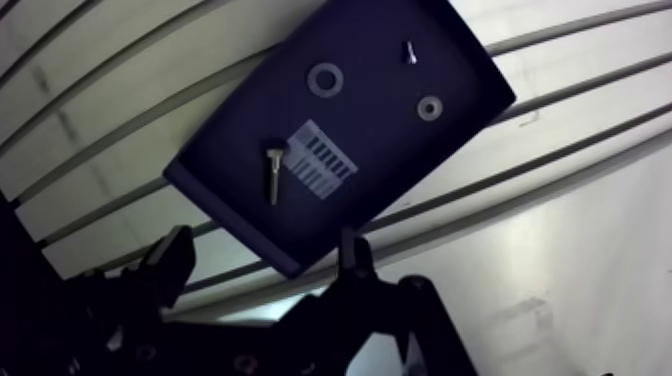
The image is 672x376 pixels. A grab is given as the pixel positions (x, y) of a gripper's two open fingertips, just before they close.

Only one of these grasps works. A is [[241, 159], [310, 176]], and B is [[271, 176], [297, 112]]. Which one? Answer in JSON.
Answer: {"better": "A", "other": "finger_hits_object"}

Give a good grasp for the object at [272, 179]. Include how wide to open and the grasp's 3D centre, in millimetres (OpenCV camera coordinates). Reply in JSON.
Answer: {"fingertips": [[250, 169], [295, 177]], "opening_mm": 32, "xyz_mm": [-41, -17, 267]}

